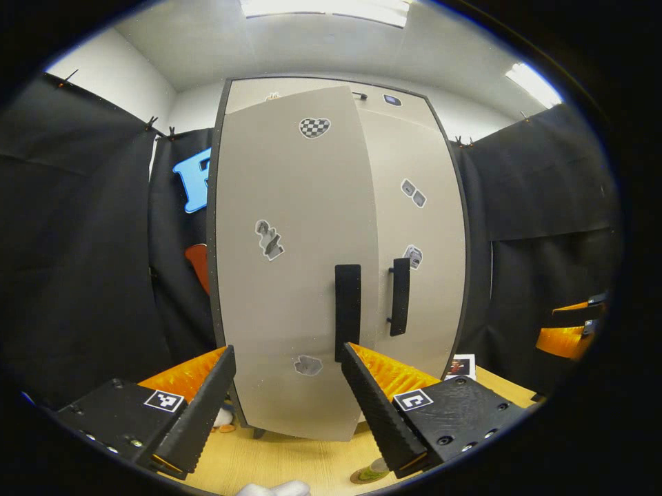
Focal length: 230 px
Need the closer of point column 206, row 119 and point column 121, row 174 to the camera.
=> Point column 121, row 174.
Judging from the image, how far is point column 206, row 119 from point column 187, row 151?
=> 71.3 centimeters.
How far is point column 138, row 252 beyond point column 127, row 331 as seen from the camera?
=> 14.7 centimeters.
